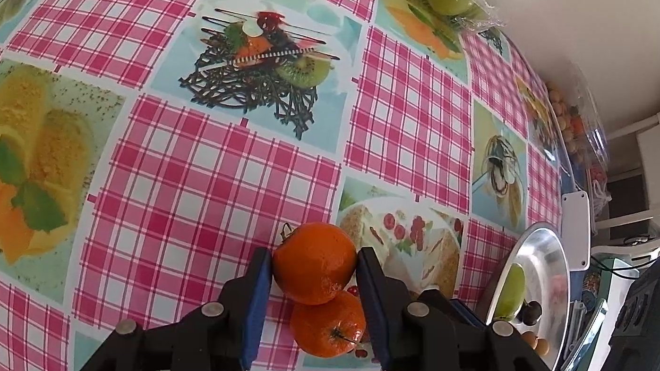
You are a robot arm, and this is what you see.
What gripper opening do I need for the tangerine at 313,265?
Probably around 36 millimeters.
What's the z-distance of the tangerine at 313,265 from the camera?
111 millimeters.
